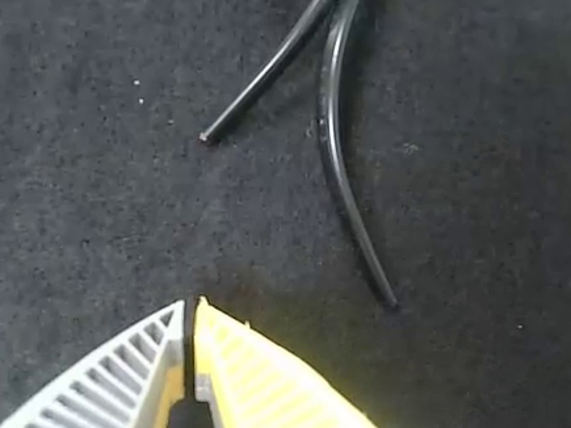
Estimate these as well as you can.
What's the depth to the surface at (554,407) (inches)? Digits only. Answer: 5.6
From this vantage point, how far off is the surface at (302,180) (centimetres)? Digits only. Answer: 13.9
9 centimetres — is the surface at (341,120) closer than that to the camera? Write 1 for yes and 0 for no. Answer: 0
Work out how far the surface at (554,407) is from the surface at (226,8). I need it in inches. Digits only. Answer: 4.6
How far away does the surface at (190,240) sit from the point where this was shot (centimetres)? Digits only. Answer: 13.4
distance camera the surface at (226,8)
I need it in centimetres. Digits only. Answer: 14.1
